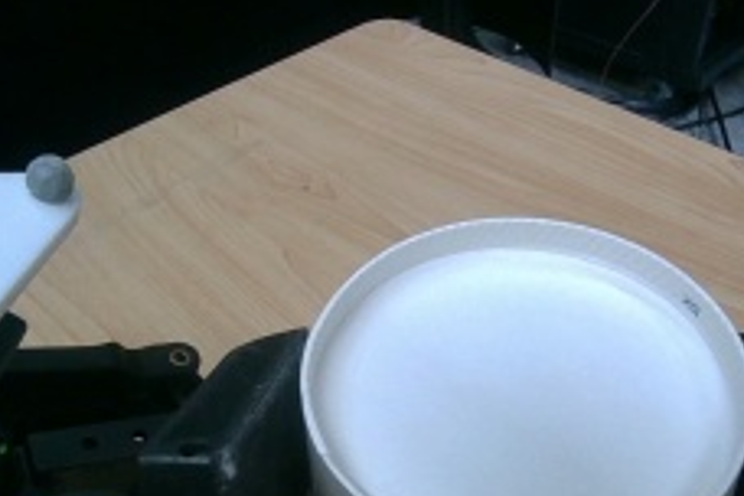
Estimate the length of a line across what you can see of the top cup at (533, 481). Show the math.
True span ~ 4.6 cm
Edge pixels: (314, 481), (735, 481)
Apparent span = 735 - 314 = 421 px
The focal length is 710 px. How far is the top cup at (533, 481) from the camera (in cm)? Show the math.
Depth = focal length * true span / apparent span = 710 * 4.6 / 421 = 7.8 cm
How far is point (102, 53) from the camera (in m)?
1.180
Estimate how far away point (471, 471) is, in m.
0.079
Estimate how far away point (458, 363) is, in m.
0.089
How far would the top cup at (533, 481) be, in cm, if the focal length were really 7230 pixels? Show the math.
Depth = focal length * true span / apparent span = 7230 * 4.6 / 421 = 79.0 cm
